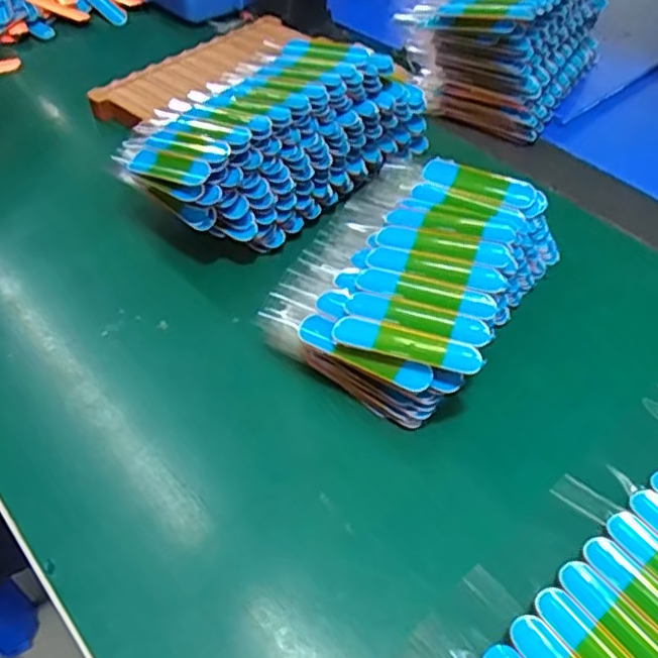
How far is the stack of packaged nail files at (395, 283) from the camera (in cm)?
33.5
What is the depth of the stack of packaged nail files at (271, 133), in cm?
39.4
